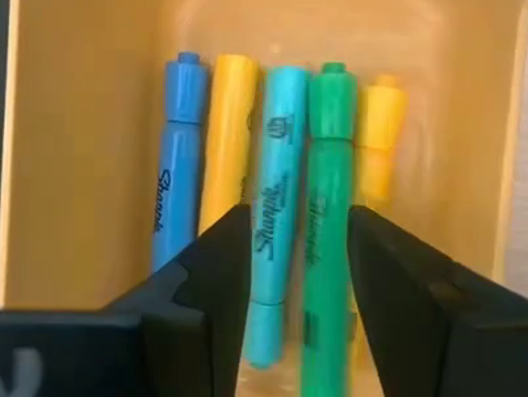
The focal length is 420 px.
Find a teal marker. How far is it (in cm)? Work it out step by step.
Location: (276, 199)
Edges: (259, 367), (290, 66)
Size in pixels = sqrt((290 - 259)^2 + (367 - 66)^2) = 303 px
Real size: about 11.5 cm
Distance = focal length * real size / size in pixels = 420 * 11.5 / 303 = 15.9 cm
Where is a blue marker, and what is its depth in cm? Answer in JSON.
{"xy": [179, 174], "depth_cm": 17.2}
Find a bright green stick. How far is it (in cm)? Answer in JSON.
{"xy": [329, 213], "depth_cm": 15.2}
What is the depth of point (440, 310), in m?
0.061
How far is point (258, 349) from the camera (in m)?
0.161
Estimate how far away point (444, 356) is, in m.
0.061
